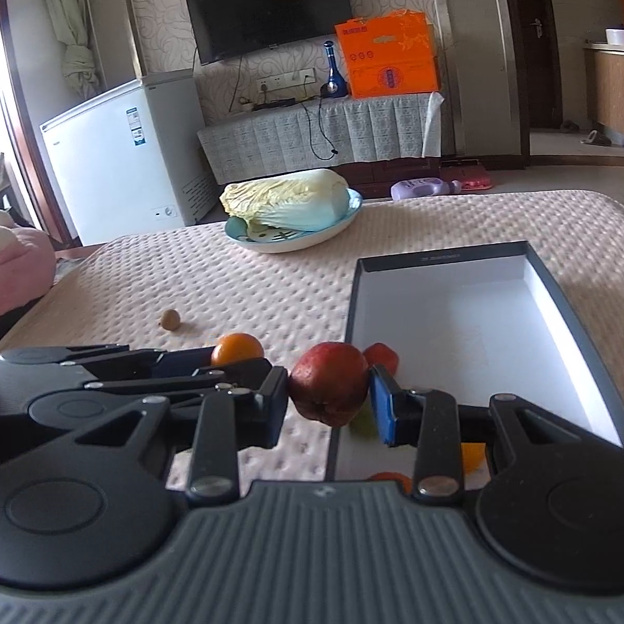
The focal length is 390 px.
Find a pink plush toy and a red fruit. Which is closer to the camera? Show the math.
Pink plush toy: pixel (14, 262), depth ≈ 47.7 cm
Red fruit: pixel (330, 379), depth ≈ 13.2 cm
Compare the depths: 13.2 < 47.7
Answer: red fruit
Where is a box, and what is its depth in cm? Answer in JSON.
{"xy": [388, 52], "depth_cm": 147.6}
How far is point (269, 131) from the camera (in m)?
1.789
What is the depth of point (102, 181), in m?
1.829
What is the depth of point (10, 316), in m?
0.464
